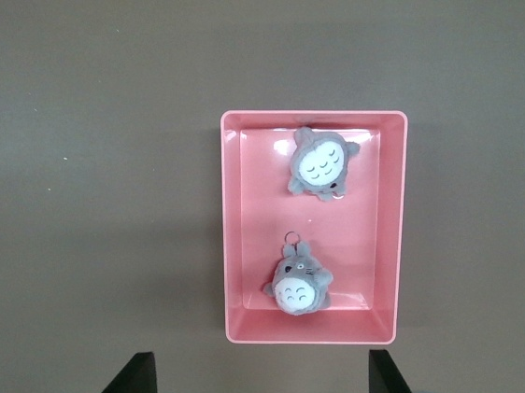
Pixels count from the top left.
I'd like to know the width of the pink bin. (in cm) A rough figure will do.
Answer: Roughly 25 cm
